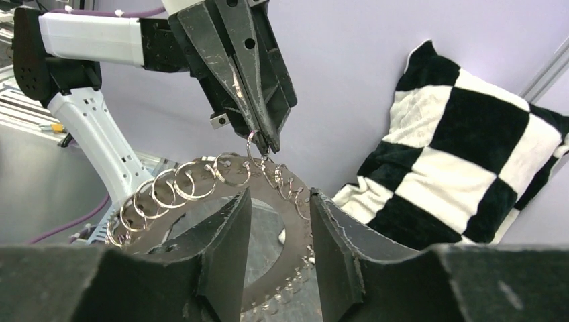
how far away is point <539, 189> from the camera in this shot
The z-distance from the camera to point <539, 189> is 25.4 in.
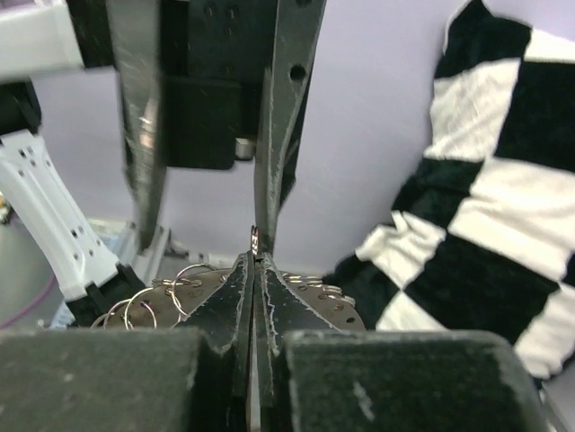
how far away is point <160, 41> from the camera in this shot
The z-distance from the camera to point <160, 41> is 6.3 in.
